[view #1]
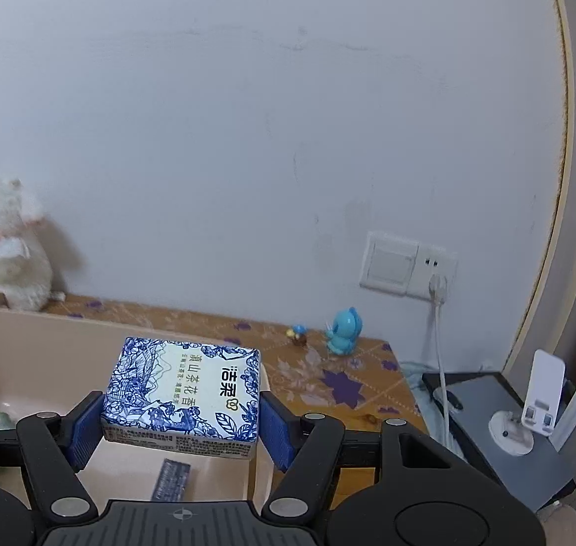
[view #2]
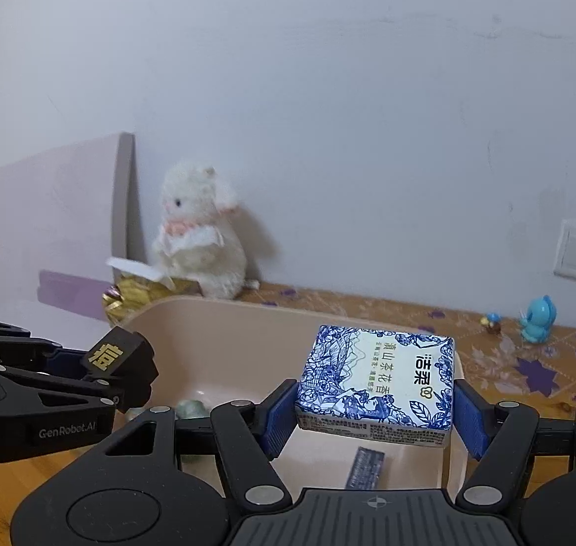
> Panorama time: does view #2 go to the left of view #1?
Yes.
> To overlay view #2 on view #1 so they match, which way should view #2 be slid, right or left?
Left.
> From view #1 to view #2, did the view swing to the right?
No.
